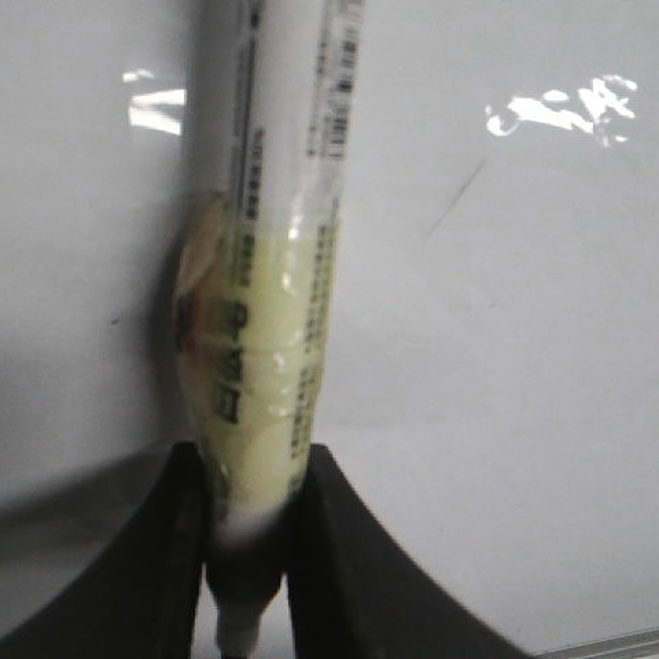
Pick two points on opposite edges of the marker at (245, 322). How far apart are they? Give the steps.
Actual size ≈ 2.3 cm
Edges: (174, 315), (326, 332)
Size in pixels = √((326 - 174)² + (332 - 315)²) = 153 px
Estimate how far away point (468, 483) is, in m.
0.155
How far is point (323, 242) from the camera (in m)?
0.092
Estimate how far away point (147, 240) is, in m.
0.115
